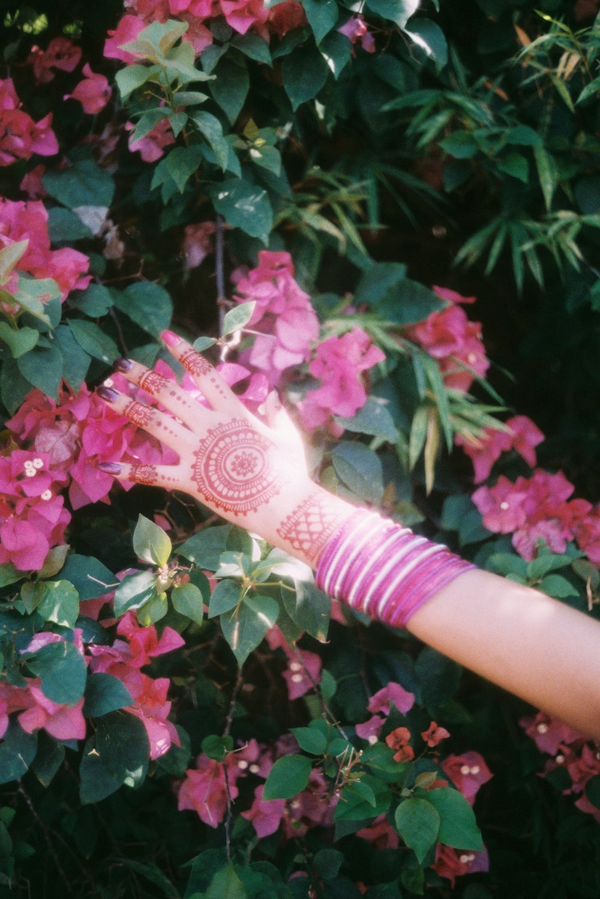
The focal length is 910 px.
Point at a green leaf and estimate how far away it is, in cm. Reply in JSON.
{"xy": [81, 184], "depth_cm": 67.3}
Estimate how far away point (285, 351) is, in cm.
66.4
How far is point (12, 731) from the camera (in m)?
0.56
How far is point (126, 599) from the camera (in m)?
0.55
